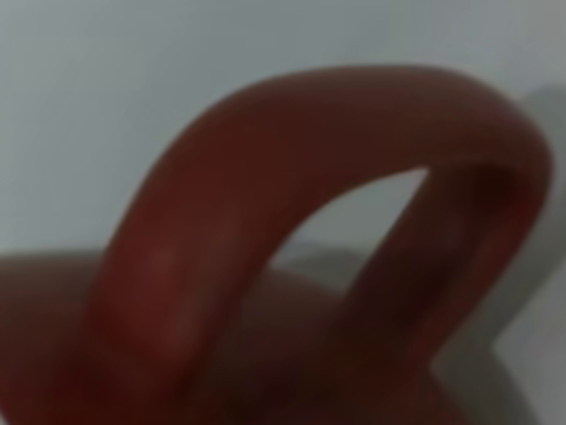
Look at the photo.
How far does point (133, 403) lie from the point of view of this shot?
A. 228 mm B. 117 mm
B
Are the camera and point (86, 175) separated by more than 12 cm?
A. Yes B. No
A
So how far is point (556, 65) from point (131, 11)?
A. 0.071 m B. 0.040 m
A
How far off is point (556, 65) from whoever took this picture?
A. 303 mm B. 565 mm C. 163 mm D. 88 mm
C
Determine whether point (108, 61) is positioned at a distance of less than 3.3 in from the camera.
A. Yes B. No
B
